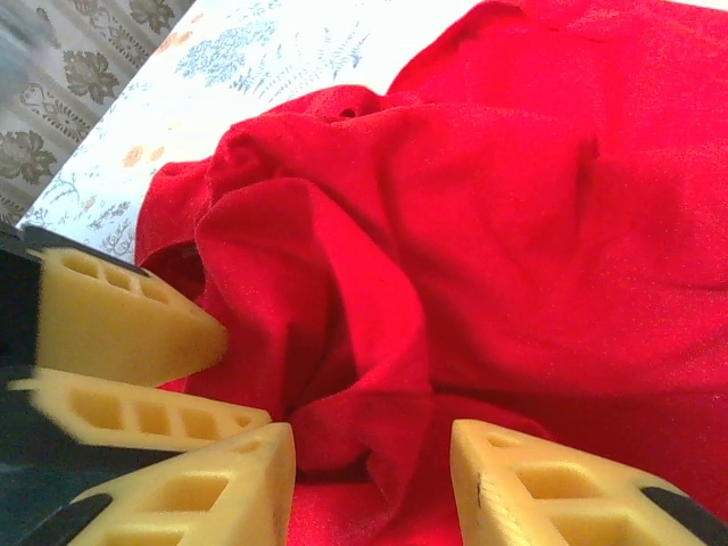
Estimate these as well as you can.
Prompt: What's the fingertip-to-target distance if the target is the t-shirt at pixel (478, 217)?
1) 188 mm
2) 115 mm
3) 70 mm
4) 43 mm
Response: 2

